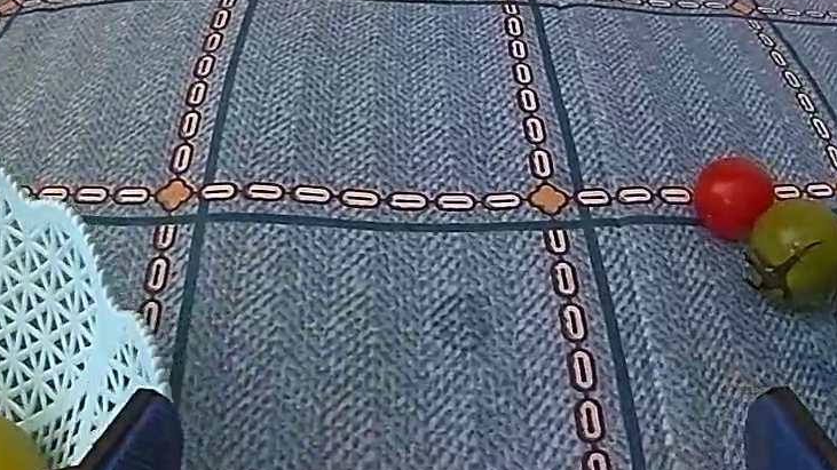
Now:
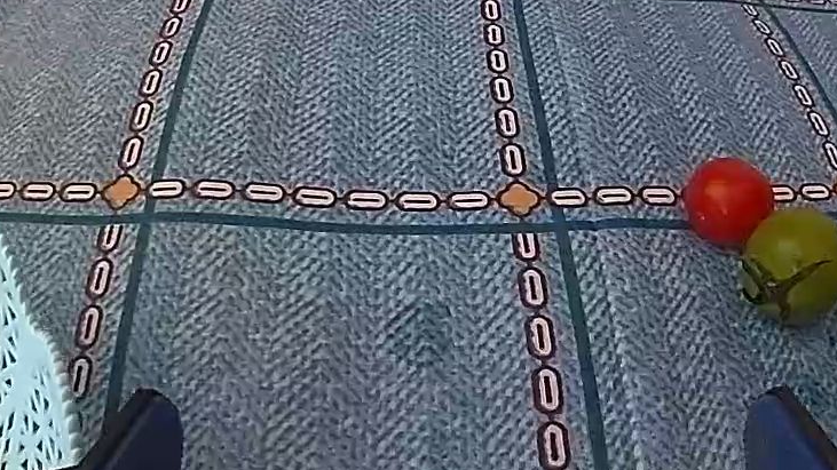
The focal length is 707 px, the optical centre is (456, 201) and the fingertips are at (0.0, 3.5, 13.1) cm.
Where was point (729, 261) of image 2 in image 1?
[741, 252]
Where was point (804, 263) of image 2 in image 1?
[797, 248]
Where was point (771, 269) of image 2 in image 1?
[767, 255]
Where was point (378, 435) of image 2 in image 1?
[429, 412]
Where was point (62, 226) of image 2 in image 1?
[117, 227]
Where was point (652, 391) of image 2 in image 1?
[676, 370]
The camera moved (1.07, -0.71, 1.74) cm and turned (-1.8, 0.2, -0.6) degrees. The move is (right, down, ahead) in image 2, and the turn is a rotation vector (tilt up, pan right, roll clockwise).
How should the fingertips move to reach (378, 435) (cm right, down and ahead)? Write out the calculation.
Same point in image 1: (429, 412)
Lens distortion: small
Corrected for the turn = (429, 412) rotated by (1.8, -0.2, 0.6) degrees = (425, 388)
Parallax in x = 425 − 378 = 47 px
Pixels from centre = 425 − 456 = -31 px
Depth = (focal length × move right − pixels from centre × move ahead) ÷ parallax = (707 × 1.07 − (-31) × 1.74) ÷ 47 = (756.49 − (-53.94)) ÷ 47 = 810.43 ÷ 47 = 17.2 cm
Right of the camera ≈ -2.0 cm
Down from the camera ≈ 5.9 cm
From the fingertips = (right, down, depth) − fingertips = (-2.0, 5.9, 17.2) − (0.0, 3.5, 13.1) = (-2.0, 2.4, 4.1) cm
Between the fingers? no
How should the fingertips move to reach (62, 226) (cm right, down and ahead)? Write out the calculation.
Same point in image 1: (117, 227)
Lens distortion: too large to triangulate
Depth ≈ 19.6 cm
Right of the camera ≈ -12.3 cm
Down from the camera ≈ 0.8 cm
From the fingertips = (right, down, depth) − fingertips = (-12.3, 0.8, 19.6) − (0.0, 3.5, 13.1) = (-12.3, -2.7, 6.5) cm
Between the fingers? no
